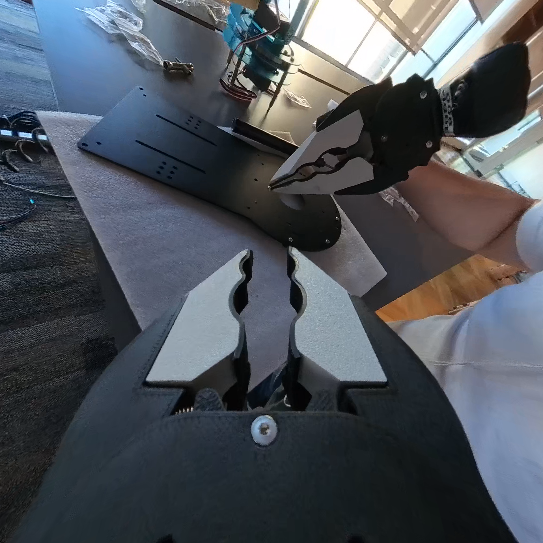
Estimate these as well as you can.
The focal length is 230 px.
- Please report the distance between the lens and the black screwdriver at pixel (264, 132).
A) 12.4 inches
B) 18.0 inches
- A)
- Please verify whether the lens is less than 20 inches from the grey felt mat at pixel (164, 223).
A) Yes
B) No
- A)
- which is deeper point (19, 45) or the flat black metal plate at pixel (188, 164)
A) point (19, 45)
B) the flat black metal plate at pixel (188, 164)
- A)
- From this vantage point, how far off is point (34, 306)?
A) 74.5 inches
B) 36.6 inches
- B)
